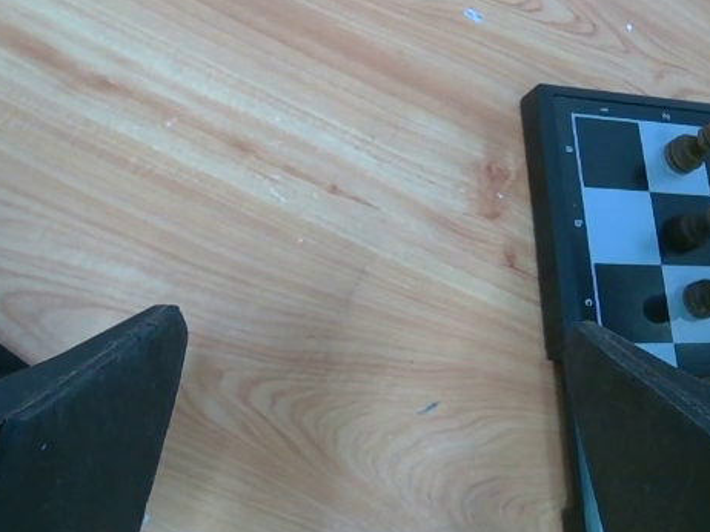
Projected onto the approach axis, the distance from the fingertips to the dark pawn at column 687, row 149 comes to 12.7 cm.
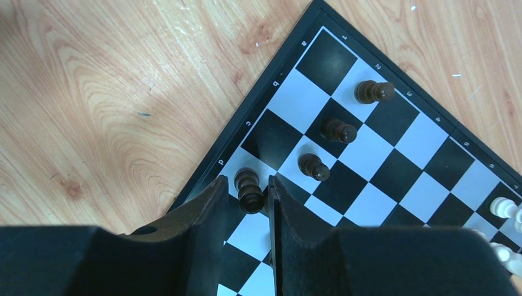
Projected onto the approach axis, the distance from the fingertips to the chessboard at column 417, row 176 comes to 3.2 cm.
